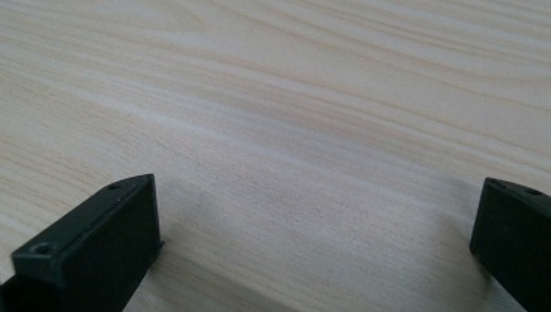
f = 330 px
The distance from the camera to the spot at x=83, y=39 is 14 cm.
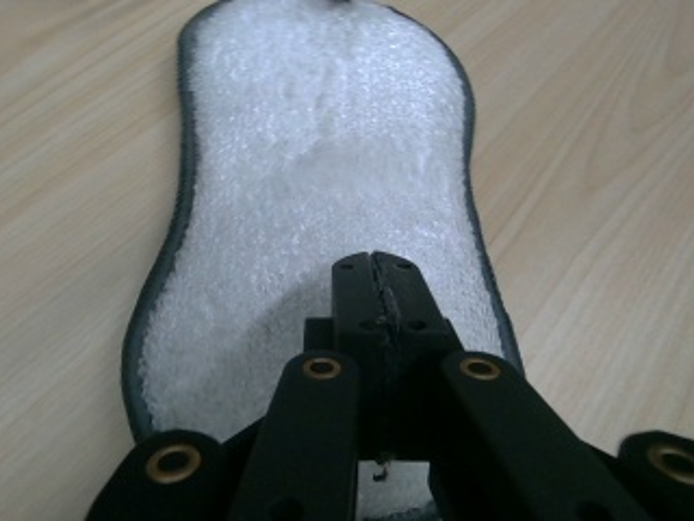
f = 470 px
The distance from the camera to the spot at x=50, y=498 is 10 cm.
